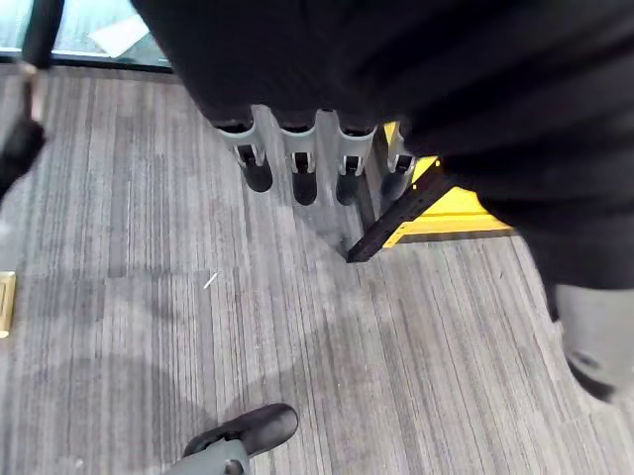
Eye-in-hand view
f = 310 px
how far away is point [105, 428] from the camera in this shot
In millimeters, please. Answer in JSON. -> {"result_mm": 491}
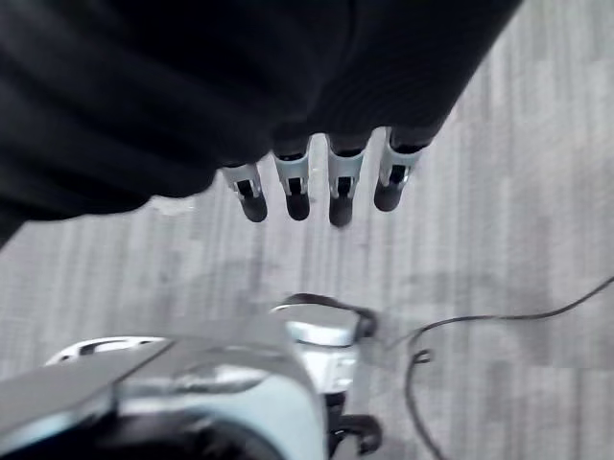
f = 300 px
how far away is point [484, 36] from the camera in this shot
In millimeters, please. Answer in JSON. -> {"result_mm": 65}
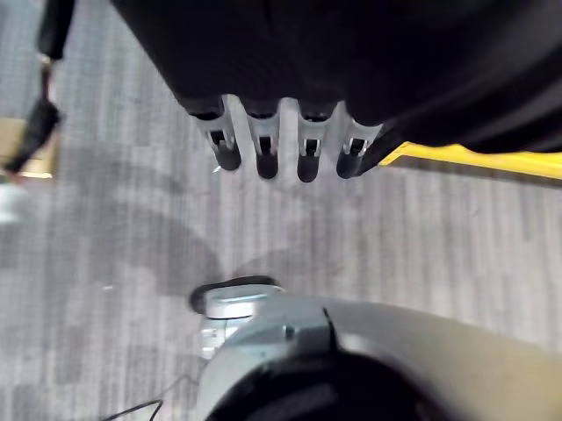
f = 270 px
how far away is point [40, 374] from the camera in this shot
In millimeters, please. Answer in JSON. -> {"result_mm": 490}
